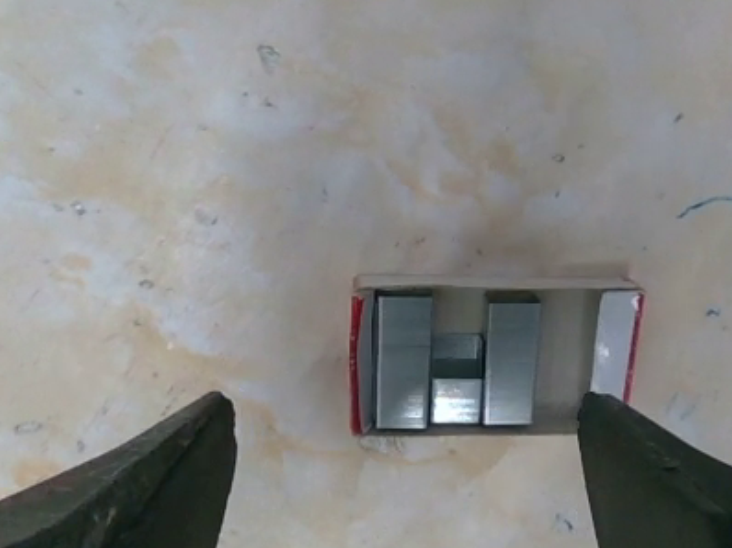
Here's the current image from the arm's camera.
[request] The small red-edged box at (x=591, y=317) left of the gripper? Return a boolean.
[reply] False
[request] Forward gap along the gripper's axis between gripper tips and the small red-edged box?
[reply] 0.029 metres
